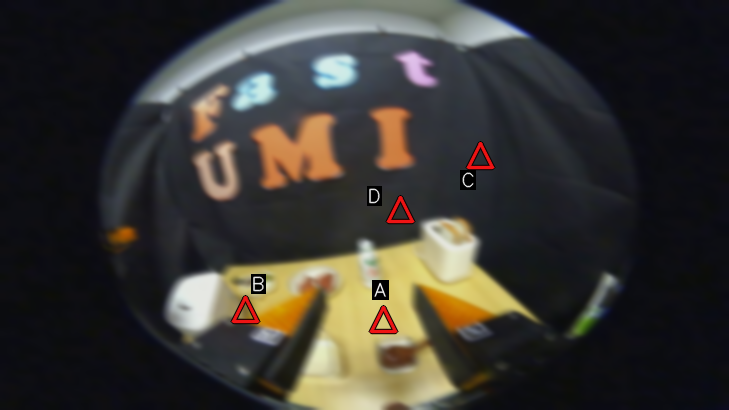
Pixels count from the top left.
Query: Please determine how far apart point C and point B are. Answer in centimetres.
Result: 124.8
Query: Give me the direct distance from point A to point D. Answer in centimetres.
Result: 51.6
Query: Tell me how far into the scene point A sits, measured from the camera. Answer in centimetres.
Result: 41.3
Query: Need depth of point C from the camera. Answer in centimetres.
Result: 74.1
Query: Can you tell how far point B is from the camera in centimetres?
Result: 44.3
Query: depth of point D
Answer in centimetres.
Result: 79.1
